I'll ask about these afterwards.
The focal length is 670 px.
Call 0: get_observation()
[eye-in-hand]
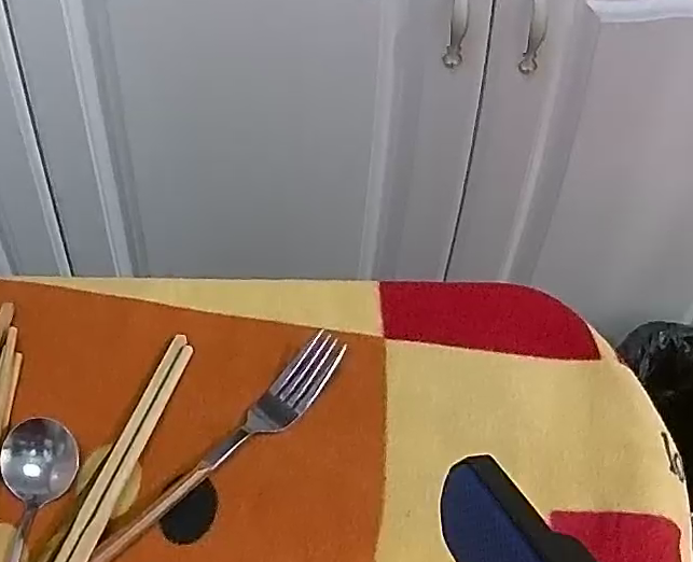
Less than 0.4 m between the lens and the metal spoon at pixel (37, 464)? Yes.
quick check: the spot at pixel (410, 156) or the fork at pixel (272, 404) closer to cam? The fork at pixel (272, 404) is the nearer one.
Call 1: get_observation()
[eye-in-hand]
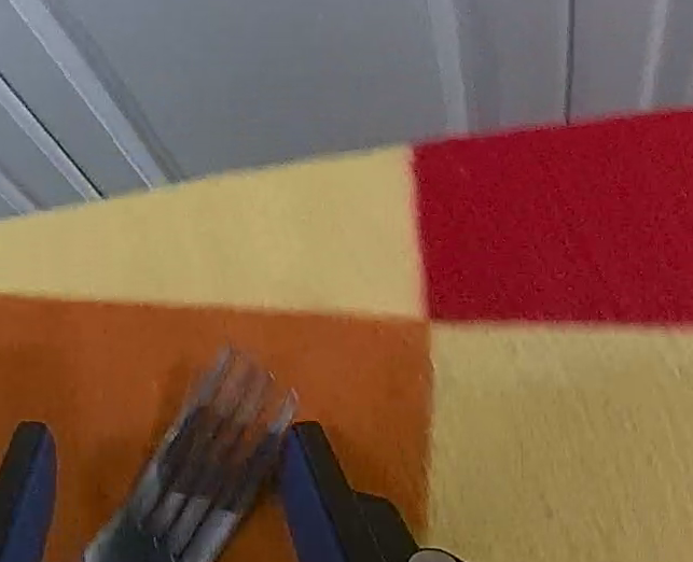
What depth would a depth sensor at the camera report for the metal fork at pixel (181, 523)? 0.120 m or so.
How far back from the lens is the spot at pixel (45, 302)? Roughly 0.156 m.
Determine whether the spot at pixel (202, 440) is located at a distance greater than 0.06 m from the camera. Yes.
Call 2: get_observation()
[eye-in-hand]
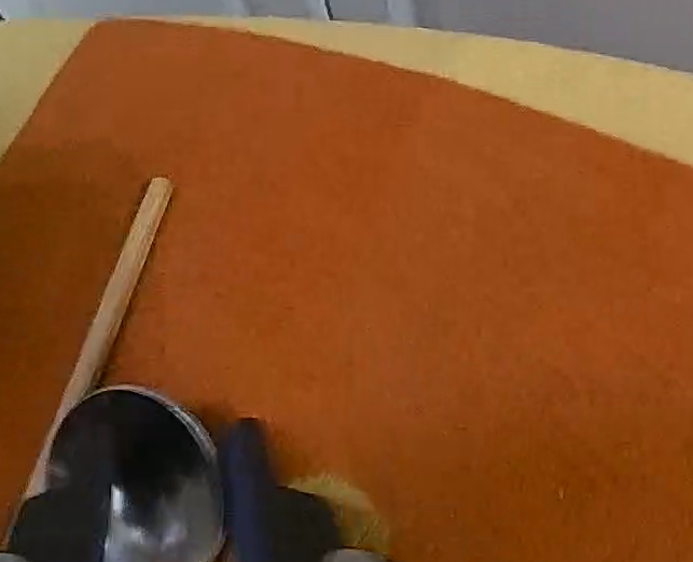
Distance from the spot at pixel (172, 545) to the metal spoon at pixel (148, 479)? Roughly 0.014 m in a straight line.
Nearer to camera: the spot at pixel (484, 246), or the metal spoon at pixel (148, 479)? the metal spoon at pixel (148, 479)
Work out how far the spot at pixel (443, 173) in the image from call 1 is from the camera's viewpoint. Its depth is about 0.151 m.
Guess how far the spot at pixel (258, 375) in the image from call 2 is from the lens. About 0.134 m.
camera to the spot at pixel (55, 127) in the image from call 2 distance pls Maybe 0.179 m.
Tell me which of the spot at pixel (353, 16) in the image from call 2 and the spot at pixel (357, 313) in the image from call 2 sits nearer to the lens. The spot at pixel (357, 313) in the image from call 2 is closest.
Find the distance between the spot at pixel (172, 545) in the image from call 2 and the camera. Depth: 0.113 m.
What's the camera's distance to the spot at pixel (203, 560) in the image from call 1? That's 0.117 m.
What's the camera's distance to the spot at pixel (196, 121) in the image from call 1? It's 0.535 m away.
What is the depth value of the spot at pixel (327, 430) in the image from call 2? Close to 0.127 m.
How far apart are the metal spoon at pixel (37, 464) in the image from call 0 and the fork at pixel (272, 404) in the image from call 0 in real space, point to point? It comes to 0.119 m.
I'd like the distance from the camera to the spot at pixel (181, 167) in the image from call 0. That's 0.657 m.
